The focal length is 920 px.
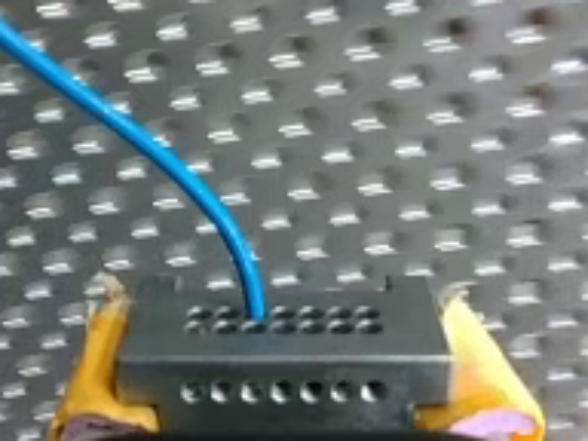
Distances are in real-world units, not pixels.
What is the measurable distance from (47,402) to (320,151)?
13.8cm

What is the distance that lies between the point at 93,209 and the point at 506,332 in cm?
12.9

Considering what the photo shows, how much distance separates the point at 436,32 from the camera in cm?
23.5

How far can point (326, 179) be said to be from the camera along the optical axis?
10.25 inches

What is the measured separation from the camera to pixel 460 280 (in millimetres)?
271

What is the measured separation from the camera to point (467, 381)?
0.386ft

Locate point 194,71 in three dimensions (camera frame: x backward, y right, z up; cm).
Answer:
(-24.6, -2.7, 4.0)

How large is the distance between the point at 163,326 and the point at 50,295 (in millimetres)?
184

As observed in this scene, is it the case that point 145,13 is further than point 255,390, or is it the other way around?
point 145,13

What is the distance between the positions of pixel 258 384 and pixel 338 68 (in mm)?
142

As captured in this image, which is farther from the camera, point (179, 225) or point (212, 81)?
point (179, 225)

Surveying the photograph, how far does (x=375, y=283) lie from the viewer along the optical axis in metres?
0.275

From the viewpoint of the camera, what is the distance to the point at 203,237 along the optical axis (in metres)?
0.274

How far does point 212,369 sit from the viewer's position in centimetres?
11.3

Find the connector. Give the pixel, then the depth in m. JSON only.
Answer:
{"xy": [286, 344], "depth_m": 0.115}

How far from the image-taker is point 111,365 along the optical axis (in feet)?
0.394

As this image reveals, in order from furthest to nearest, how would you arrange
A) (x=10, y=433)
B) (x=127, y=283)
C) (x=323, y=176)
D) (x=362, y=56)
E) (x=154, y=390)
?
(x=10, y=433)
(x=127, y=283)
(x=323, y=176)
(x=362, y=56)
(x=154, y=390)

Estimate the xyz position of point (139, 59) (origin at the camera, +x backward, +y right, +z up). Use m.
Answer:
(-0.248, -0.042, 0.044)
